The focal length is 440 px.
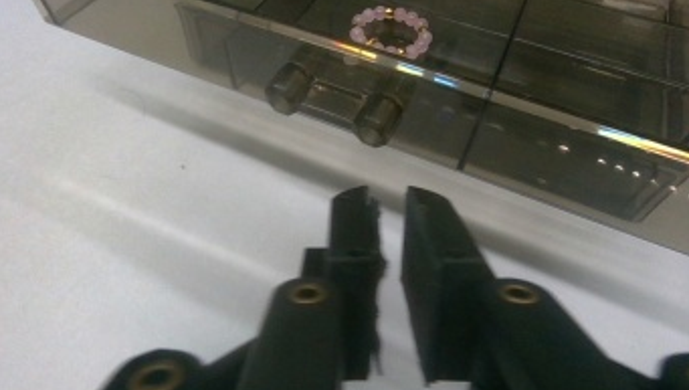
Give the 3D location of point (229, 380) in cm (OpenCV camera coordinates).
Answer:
(-1.6, 2.6, 6.2)

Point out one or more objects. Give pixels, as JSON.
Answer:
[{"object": "pink bead bracelet", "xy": [390, 29]}]

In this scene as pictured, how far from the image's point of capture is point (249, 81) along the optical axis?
0.131m

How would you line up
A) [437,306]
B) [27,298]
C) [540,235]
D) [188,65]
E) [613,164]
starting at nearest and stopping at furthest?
[437,306]
[613,164]
[188,65]
[27,298]
[540,235]

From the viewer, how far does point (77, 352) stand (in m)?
0.153

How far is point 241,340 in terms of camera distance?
159 mm

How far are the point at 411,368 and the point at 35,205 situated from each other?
0.171 meters

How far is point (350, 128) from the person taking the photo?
113mm

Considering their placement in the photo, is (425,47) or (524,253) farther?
(524,253)

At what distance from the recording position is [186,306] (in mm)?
165

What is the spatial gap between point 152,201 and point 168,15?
9.4cm

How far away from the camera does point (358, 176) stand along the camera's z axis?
206 mm

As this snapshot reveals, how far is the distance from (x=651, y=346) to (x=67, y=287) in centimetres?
22.4

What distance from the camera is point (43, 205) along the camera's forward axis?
18.9 cm

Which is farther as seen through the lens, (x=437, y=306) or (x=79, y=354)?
(x=79, y=354)

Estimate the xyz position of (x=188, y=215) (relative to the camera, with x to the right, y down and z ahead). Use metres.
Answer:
(-0.067, 0.009, 0.189)

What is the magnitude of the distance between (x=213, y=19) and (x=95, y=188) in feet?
0.386

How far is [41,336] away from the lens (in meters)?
0.156
